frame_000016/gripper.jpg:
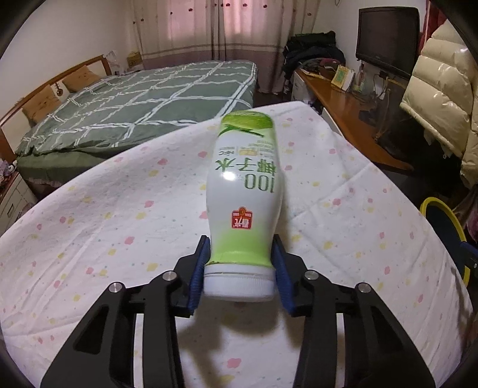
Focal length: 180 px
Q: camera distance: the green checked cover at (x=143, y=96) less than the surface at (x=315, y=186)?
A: nope
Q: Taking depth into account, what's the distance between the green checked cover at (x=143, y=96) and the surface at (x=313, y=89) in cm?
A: About 112.5 cm, straight-line.
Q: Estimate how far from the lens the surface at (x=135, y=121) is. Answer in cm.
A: 65.9 cm.
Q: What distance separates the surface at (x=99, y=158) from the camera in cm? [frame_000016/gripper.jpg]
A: Looks like 56.9 cm.
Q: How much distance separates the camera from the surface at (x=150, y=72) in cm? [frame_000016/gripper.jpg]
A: 155.8 cm.
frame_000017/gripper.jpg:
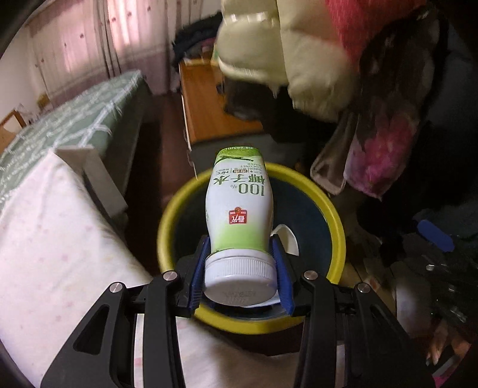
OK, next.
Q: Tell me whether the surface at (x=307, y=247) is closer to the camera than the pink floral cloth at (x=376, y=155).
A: nope
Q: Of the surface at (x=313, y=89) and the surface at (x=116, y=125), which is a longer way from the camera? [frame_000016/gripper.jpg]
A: The surface at (x=313, y=89) sits farther back.
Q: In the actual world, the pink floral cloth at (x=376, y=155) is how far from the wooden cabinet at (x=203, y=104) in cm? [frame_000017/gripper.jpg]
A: That's roughly 68.9 cm.
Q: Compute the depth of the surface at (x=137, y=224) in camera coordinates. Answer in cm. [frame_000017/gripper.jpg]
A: Depth: 103.9 cm.
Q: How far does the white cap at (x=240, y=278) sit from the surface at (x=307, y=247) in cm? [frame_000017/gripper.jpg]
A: About 23.9 cm.
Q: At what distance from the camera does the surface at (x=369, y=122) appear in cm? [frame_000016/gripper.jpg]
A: It's 69.7 cm away.
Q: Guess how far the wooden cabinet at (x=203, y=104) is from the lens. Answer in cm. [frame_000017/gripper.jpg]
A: Close to 70.3 cm.
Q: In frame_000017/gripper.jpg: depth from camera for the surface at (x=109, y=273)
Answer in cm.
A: About 13.1 cm from the camera.
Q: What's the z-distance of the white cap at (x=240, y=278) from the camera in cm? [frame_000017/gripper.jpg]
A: Close to 7.8 cm.
